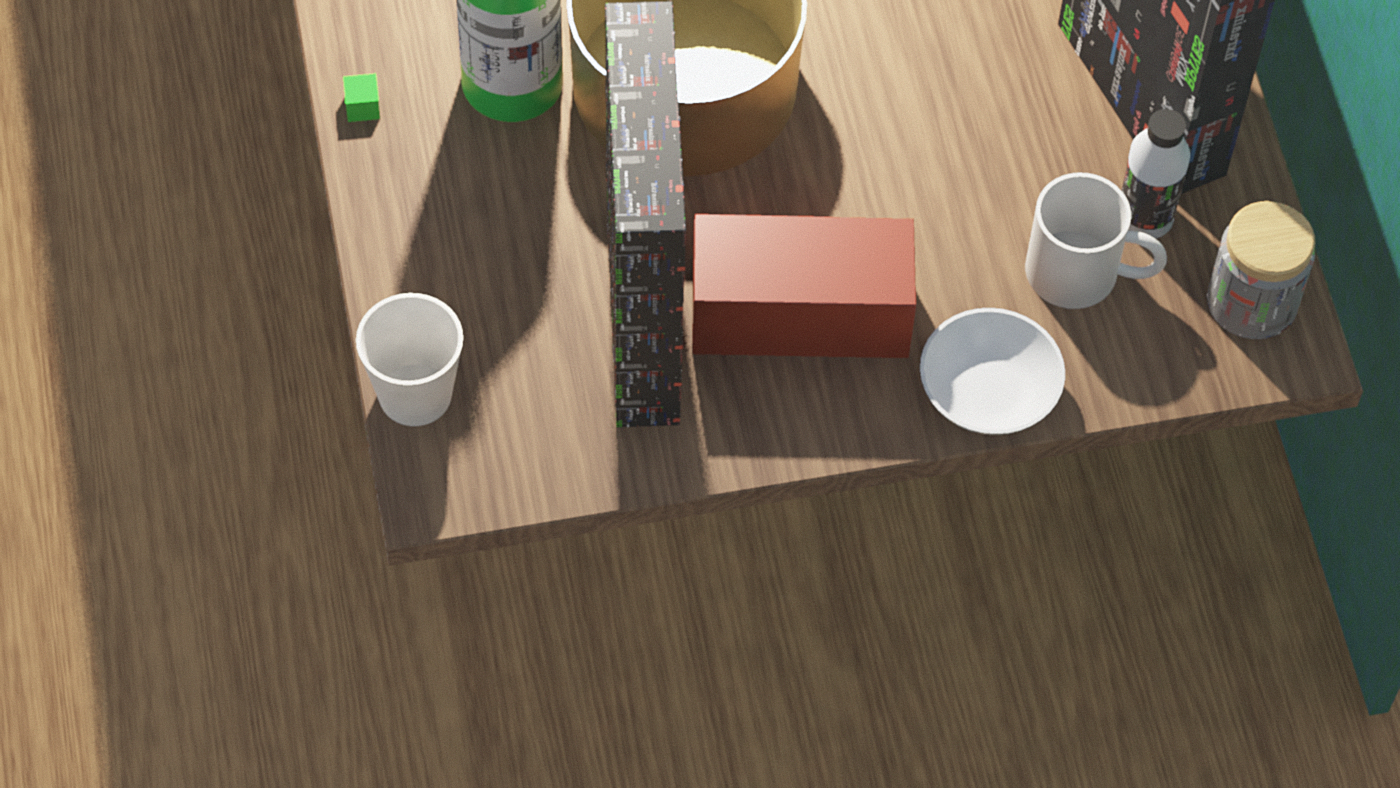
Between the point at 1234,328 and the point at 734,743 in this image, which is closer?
the point at 1234,328

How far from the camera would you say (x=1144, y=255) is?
9.533ft

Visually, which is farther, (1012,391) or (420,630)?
(420,630)

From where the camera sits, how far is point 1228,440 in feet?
11.810

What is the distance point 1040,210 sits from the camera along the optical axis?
9.331ft

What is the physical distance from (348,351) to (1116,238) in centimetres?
109.0

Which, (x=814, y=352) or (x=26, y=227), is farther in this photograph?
(x=26, y=227)

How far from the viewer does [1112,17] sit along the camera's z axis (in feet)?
9.521

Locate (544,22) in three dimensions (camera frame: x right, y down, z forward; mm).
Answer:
(-129, -307, 2855)

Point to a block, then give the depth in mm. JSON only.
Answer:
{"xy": [361, 97], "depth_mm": 2936}

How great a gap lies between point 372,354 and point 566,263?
0.660 feet

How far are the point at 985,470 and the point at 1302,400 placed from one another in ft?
2.513

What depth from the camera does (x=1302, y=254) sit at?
278.6cm

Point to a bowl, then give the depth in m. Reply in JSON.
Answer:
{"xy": [992, 371], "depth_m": 2.842}

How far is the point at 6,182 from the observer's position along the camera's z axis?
12.232 ft

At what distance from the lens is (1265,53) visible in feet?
11.279

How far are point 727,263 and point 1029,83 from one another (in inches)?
14.48

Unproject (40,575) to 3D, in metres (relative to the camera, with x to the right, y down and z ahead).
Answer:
(-0.668, 0.184, 3.494)

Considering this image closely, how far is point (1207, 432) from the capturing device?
3.604 meters
